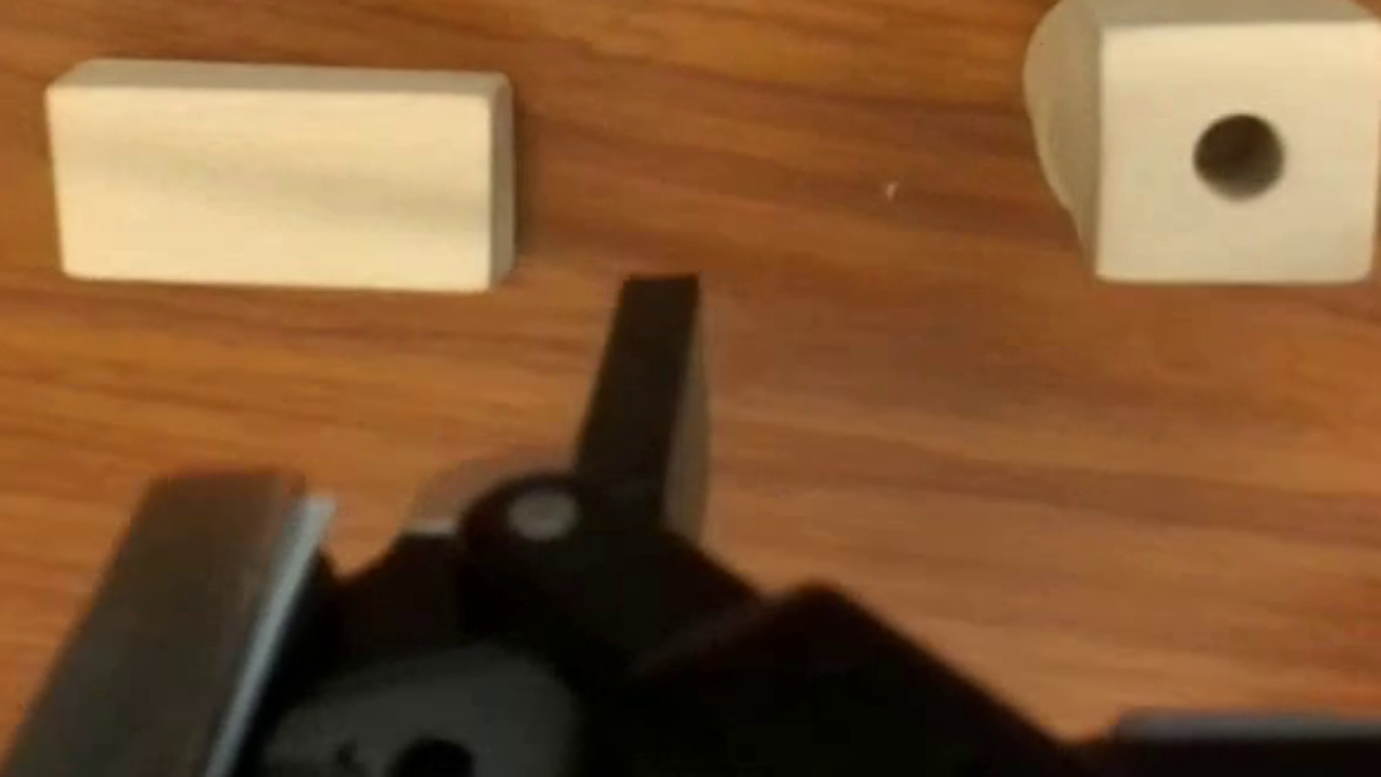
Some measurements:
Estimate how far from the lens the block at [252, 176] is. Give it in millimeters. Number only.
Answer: 236
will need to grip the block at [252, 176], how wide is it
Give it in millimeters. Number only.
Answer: 30
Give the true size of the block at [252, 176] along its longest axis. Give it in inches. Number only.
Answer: 2.4
